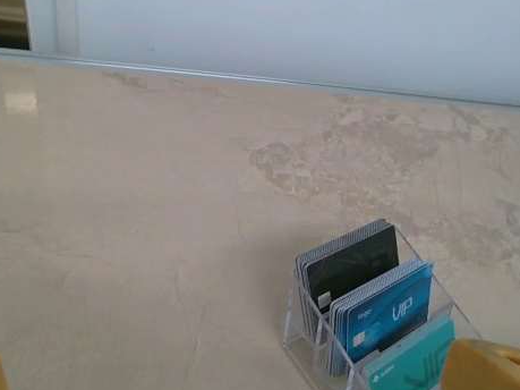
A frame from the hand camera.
Operator: Without touching the camera, which way should the teal-green credit card near 407,370 be moved sideways so that it's centred horizontally in the frame?
Robot: left
Operator: Which vertical direction, in this photo, should the gripper move to close the distance between itself and the teal-green credit card near 407,370?
Robot: down
Operator: In the direction the gripper is pointing, would moving 80 mm leave the fingertips short of the teal-green credit card near 407,370?
Robot: yes
